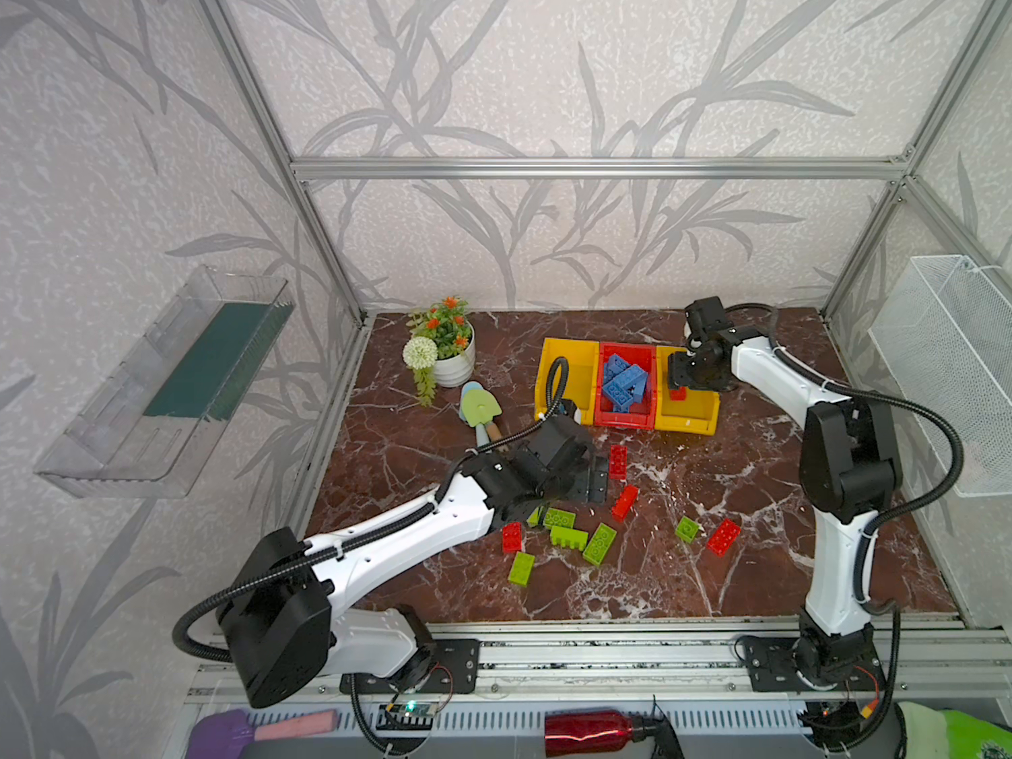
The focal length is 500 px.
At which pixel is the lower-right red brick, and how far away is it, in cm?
(724, 537), 86.0 cm
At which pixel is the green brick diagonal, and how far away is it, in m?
(600, 544), 0.852 m
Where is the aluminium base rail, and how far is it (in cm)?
(538, 659), 76.6 cm
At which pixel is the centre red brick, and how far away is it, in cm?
(624, 503), 89.3 cm
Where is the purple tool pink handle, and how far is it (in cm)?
(330, 717), 69.6 cm
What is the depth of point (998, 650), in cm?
76.6
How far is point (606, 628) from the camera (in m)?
0.81
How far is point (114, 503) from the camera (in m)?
0.62
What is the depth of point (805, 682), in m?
0.73
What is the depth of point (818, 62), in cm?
84.4
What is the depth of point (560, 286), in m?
1.22
